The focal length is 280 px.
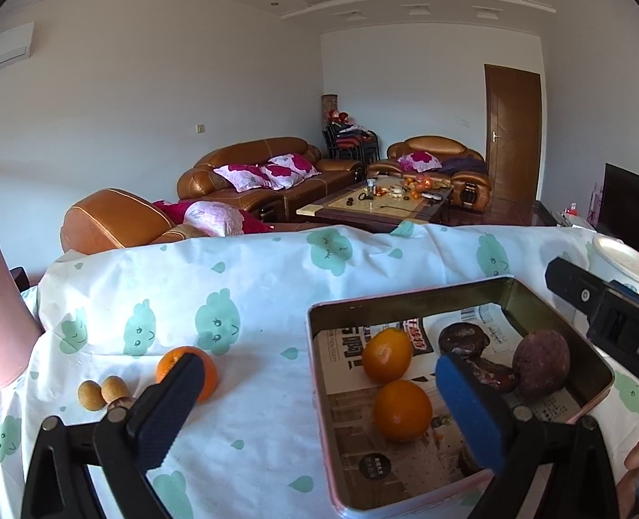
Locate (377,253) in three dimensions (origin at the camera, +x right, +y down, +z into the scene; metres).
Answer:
(0.055, -0.006, 0.260)

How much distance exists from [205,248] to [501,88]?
4.54 metres

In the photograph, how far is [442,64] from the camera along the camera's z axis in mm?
3096

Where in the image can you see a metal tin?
[322,374]

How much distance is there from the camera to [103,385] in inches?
6.21

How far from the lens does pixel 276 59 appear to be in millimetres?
3034

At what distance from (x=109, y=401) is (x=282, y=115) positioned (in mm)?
3856

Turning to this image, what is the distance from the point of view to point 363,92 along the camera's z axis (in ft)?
12.54

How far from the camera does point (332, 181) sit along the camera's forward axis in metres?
2.90

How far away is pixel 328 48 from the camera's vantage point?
12.141 feet

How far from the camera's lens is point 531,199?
10.807ft

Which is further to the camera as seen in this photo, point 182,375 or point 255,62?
point 255,62

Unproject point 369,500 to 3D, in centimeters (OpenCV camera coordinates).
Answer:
(2.7, 12.9, 10.6)

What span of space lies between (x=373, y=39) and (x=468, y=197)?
294.6 centimetres

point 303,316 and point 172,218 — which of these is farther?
point 172,218

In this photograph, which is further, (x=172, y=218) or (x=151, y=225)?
(x=172, y=218)

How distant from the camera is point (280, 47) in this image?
9.959 feet

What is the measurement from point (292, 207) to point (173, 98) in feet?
5.33
